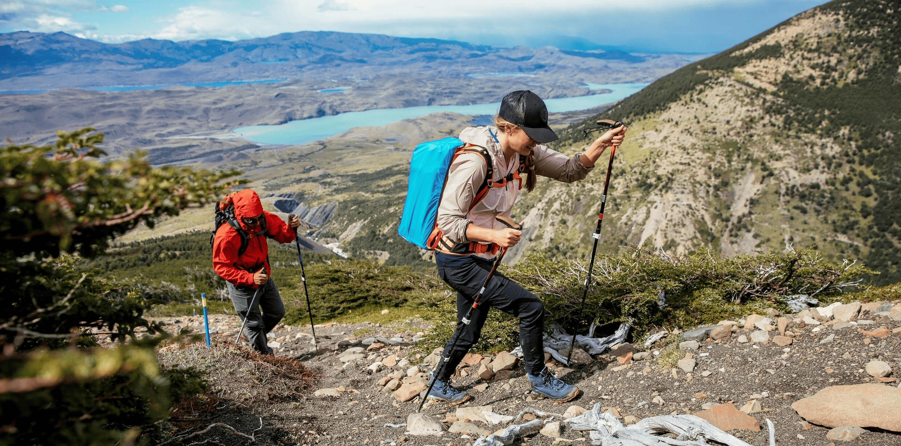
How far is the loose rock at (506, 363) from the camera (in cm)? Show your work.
Edges: (491, 362), (517, 362)
Actual size ≈ 31.8 cm
Size in the image = 517 - 491 = 26 px
Focal length ≈ 470 px
Distance = focal length × actual size / size in the image = 470 × 31.8 / 26 = 574.8 cm
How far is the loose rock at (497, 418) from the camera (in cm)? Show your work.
Edges: (481, 413), (513, 419)
Actual size ≈ 31.7 cm
Size in the image = √((513 - 481)² + (419 - 413)²) = 33 px
Distance = focal length × actual size / size in the image = 470 × 31.7 / 33 = 451.5 cm
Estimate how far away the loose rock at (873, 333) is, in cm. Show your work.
Edges: (862, 333), (889, 330)
Actual size ≈ 27.3 cm
Size in the image = √((889 - 862)² + (333 - 330)²) = 27 px
Distance = focal length × actual size / size in the image = 470 × 27.3 / 27 = 475.2 cm
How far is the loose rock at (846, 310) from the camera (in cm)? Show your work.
Edges: (832, 312), (860, 307)
Actual size ≈ 32.5 cm
Size in the image = √((860 - 832)² + (312 - 307)²) = 28 px
Distance = focal length × actual size / size in the image = 470 × 32.5 / 28 = 545.5 cm
